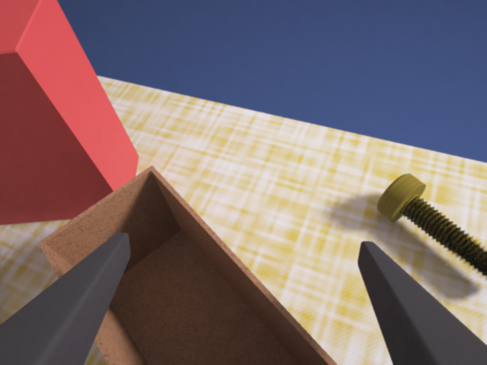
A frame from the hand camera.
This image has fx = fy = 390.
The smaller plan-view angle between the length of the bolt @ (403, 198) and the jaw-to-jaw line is 51 degrees.
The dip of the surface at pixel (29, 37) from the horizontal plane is 89 degrees.
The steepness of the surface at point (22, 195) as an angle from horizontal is 90 degrees.
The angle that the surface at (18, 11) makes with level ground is 0 degrees.
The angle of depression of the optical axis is 55 degrees.
